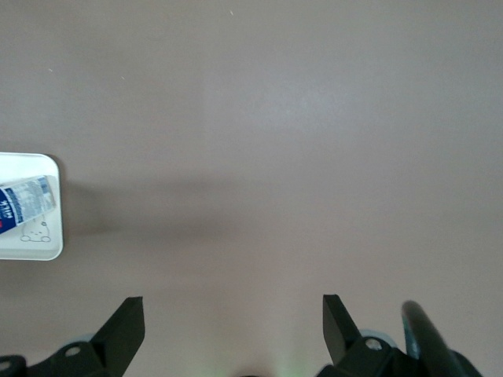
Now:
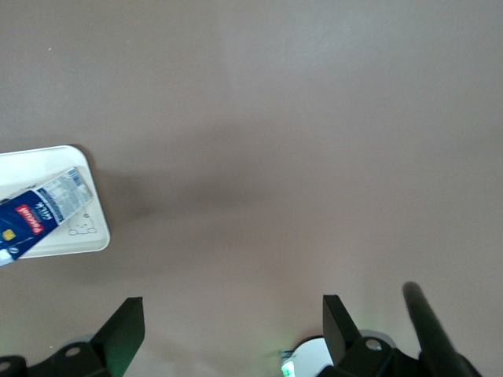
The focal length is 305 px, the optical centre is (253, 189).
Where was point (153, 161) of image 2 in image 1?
[122, 182]
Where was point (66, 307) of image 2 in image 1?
out of view
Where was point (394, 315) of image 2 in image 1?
[323, 362]
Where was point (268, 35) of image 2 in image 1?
[242, 96]
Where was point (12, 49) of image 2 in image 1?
[16, 63]
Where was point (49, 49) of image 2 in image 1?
[50, 70]
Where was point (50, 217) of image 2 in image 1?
[11, 216]
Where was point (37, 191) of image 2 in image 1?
[4, 190]
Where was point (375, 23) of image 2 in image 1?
[327, 103]
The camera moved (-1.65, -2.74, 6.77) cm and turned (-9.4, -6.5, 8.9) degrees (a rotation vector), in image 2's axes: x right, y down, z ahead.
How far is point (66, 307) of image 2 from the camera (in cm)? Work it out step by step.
Match in image 1: out of view, so can't triangulate
Depth ≈ 68.5 cm
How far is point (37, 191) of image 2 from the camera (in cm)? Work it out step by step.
Match in image 1: (4, 190)
Lens distortion: small
Without the rotation = (4, 190) rotated by (9.4, 6.5, -8.9) degrees = (55, 175)
Shift in x = 55 − 37 = 18 px
Pixels from centre = 55 − 253 = -198 px
Depth = (focal length × move right − pixels from centre × move ahead) ÷ shift = (305 × (-1.65) − (-198) × 6.77) ÷ 18 = (-503.25 − (-1340.46)) ÷ 18 = 837.21 ÷ 18 = 46.5 cm
